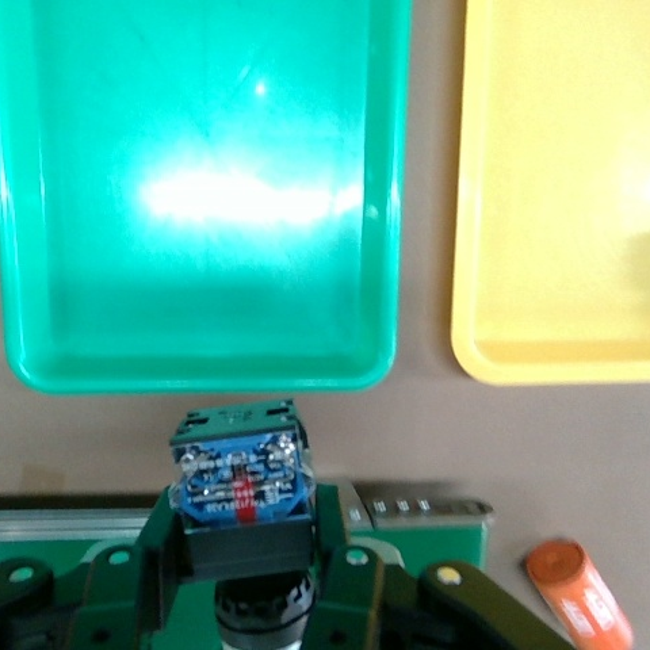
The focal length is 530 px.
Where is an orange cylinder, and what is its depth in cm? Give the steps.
Position in the image: (580, 595)
Endpoints: (555, 617), (605, 582)
Apparent size = √((605 − 555)² + (617 − 582)²) = 61 px
Physical size ≈ 4.5 cm
Depth = focal length × physical size ÷ apparent size = 530 × 4.5 ÷ 61 = 39.1 cm
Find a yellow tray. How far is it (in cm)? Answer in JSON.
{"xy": [572, 203], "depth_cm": 36.8}
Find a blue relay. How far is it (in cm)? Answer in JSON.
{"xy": [237, 466], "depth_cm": 13.9}
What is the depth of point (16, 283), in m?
0.33
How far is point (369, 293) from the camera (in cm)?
36.0
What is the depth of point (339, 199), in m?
0.35
